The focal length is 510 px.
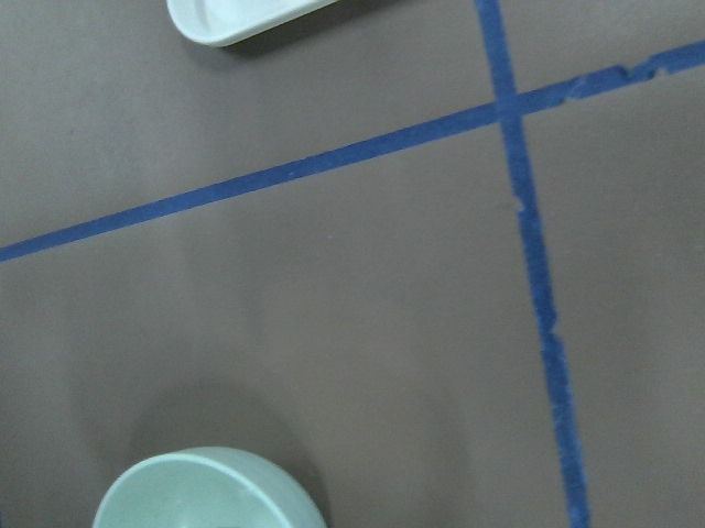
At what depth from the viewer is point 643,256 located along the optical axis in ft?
0.713

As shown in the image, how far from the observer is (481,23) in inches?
9.36

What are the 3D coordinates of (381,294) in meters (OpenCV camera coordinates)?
(0.014, 0.016, 0.260)

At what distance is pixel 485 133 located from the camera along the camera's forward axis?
0.784ft

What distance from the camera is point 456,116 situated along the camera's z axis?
243mm

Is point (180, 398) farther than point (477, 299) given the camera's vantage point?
Yes

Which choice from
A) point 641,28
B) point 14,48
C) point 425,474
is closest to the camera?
point 641,28

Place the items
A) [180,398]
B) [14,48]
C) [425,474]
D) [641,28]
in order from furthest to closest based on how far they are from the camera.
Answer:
[14,48]
[180,398]
[425,474]
[641,28]

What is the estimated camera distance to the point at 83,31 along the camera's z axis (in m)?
0.328

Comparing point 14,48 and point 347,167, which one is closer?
point 347,167

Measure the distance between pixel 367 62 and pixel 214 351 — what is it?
0.182 metres

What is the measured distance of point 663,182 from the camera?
0.700 feet

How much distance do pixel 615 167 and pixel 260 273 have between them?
7.25 inches

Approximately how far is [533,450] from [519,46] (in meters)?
0.186

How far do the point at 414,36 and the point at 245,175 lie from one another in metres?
0.116

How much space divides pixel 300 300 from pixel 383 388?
0.065m

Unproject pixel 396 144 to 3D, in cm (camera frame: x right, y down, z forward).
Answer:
(2.1, -5.9, 25.5)

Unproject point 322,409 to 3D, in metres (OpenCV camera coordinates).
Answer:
(-0.017, 0.080, 0.275)

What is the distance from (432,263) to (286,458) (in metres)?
0.136

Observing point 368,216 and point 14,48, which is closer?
point 368,216

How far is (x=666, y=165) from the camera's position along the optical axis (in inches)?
8.38

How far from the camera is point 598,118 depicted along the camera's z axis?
222 mm

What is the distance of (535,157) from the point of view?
0.231 meters
